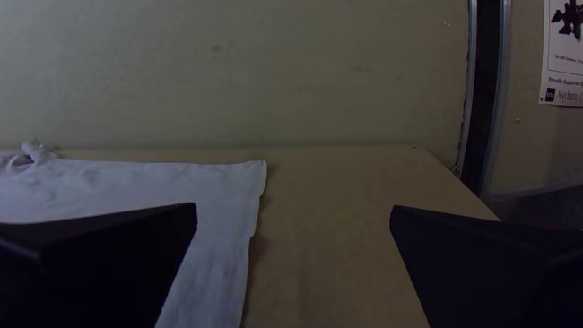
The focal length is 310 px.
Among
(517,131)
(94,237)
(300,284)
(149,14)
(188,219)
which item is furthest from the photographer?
(517,131)

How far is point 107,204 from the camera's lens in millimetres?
360

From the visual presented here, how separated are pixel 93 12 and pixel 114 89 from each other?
172 millimetres

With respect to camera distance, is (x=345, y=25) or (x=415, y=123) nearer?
(x=345, y=25)

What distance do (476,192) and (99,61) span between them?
34.42 inches

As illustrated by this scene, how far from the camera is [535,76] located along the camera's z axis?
1.679 feet

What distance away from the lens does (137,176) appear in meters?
0.45

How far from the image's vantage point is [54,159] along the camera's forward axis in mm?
493

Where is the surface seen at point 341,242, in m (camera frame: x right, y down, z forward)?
(0.051, 0.082, 0.311)

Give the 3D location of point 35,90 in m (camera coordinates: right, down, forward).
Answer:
(-0.612, -0.157, 0.530)

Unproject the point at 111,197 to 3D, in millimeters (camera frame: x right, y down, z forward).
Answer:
(-251, 52, 379)

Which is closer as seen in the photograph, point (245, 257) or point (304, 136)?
point (245, 257)

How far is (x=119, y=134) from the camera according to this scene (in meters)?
0.57

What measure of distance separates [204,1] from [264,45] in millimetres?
140

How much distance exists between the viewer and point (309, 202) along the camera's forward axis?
387 mm

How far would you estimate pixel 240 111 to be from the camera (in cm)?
55.8

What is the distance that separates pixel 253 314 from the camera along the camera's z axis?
225 millimetres

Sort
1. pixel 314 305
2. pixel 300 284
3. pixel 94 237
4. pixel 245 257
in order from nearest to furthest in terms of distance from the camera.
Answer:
pixel 94 237, pixel 314 305, pixel 300 284, pixel 245 257

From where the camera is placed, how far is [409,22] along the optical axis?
49.4 cm

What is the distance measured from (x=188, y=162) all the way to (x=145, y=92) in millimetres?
179

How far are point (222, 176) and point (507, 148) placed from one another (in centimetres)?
60.6

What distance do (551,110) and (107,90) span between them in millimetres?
1010

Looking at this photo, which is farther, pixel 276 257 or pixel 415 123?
pixel 415 123
